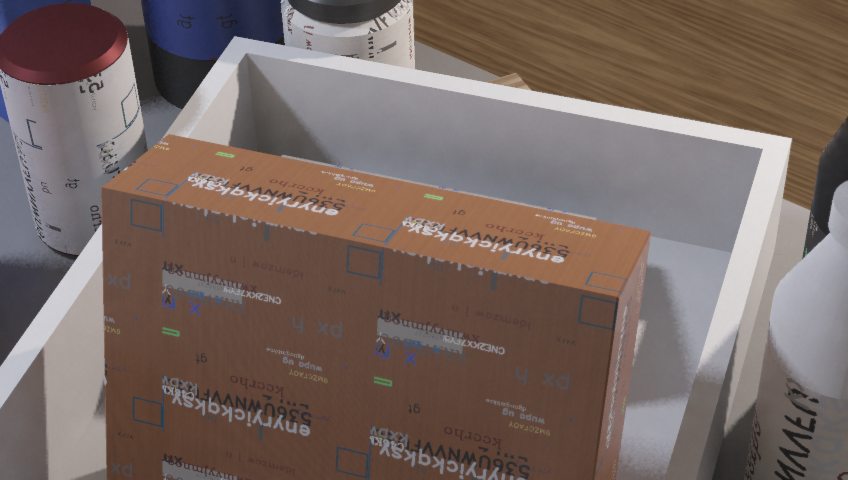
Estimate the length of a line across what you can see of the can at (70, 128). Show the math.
Actual size ≈ 6.4 cm
Opposite edges: (14, 139), (141, 116)
Size in pixels = √((141 − 14)² + (139 − 116)²) = 129 px
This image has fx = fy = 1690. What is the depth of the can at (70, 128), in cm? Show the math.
Distance from the camera = focal length × actual size / size in pixels = 1690 × 6.4 / 129 = 83.8 cm
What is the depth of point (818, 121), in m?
2.230
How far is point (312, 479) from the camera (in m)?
0.698
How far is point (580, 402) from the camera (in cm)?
64.2
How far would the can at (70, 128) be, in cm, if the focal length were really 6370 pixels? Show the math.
Distance from the camera = focal length × actual size / size in pixels = 6370 × 6.4 / 129 = 316.0 cm
